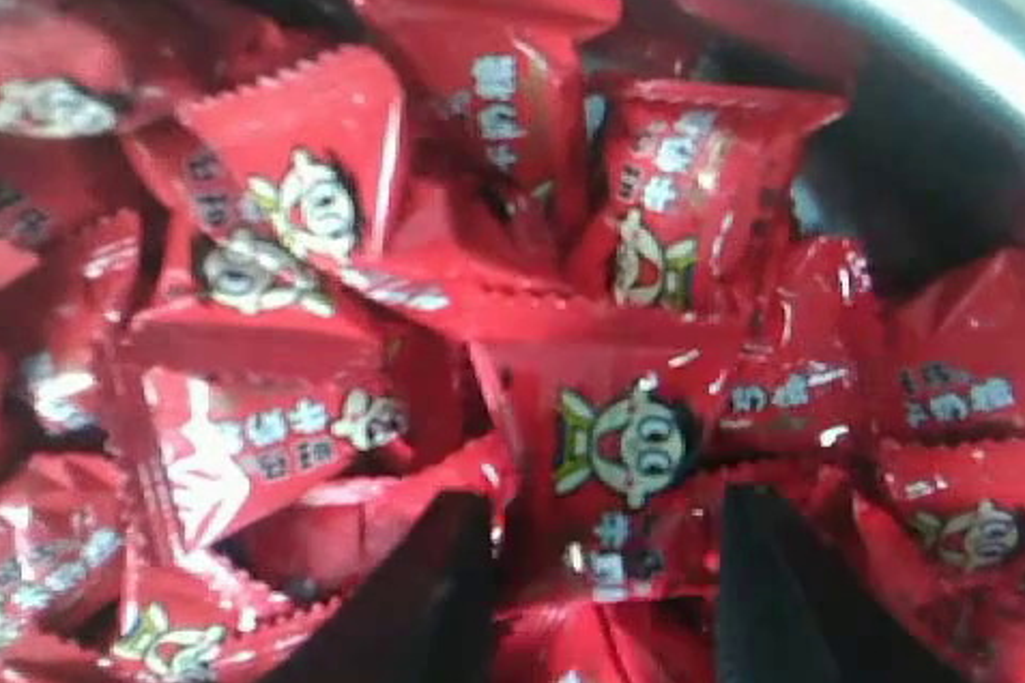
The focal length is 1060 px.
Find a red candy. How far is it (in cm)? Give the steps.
Location: (705, 155)
Edge pixels: (674, 309), (732, 87)
Span in pixels = √((732 − 674)² + (309 − 87)²) = 229 px
Actual span ≈ 2.6 cm
Distance from the camera = focal length × actual span / span in pixels = 1060 × 2.6 / 229 = 12.0 cm
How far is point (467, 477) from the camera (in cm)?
12.8
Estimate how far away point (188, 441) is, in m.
0.124
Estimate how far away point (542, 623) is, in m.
0.137
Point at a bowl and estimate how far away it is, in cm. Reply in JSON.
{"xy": [976, 142], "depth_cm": 10.7}
